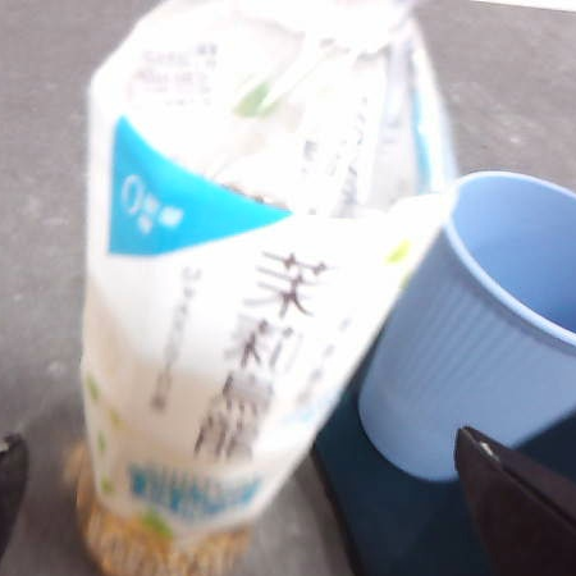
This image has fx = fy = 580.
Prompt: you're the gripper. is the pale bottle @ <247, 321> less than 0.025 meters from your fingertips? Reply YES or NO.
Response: NO

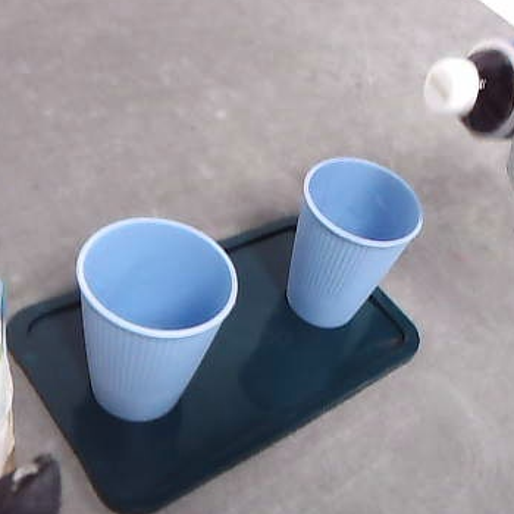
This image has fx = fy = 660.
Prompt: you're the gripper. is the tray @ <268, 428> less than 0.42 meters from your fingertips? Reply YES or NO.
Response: YES

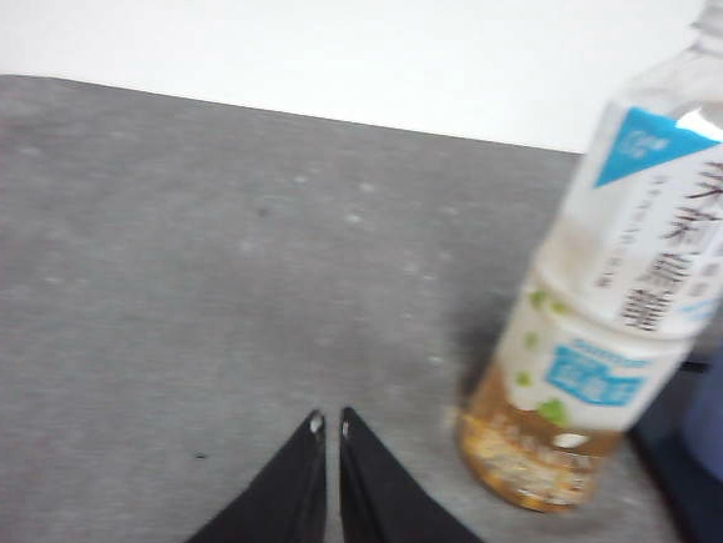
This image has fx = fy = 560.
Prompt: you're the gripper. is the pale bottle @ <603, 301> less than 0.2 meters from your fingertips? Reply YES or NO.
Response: YES

